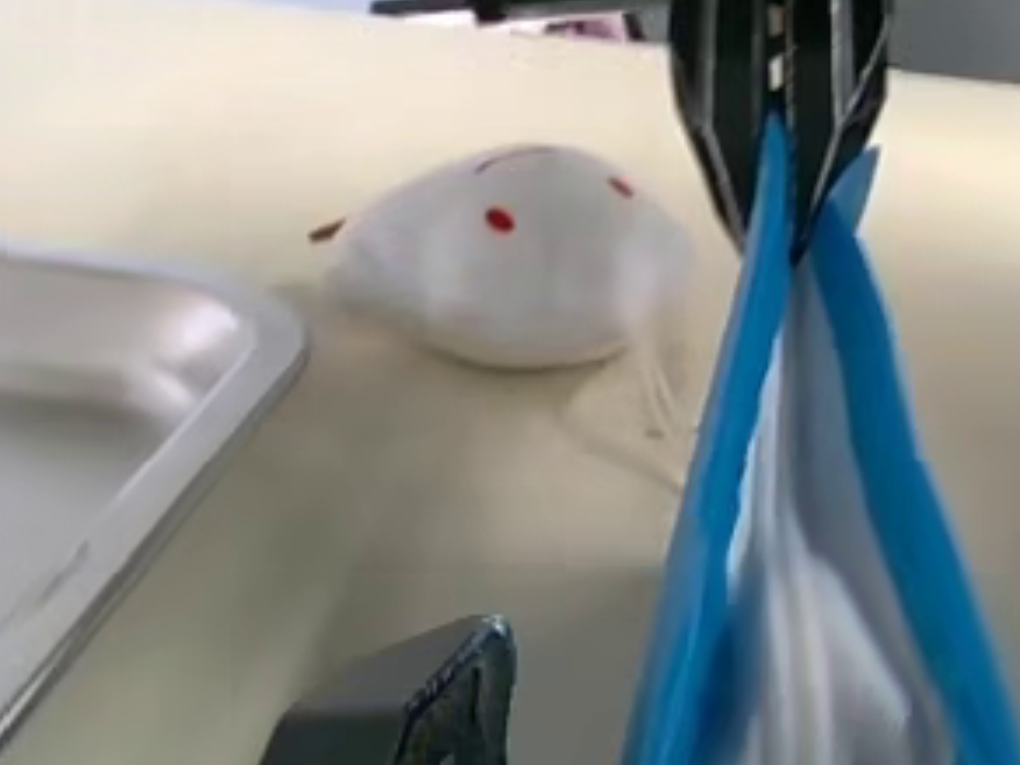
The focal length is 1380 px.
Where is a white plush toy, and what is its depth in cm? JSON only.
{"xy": [525, 256], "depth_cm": 31.6}
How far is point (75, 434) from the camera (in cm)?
28.6
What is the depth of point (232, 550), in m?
0.248
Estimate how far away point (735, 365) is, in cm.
15.0
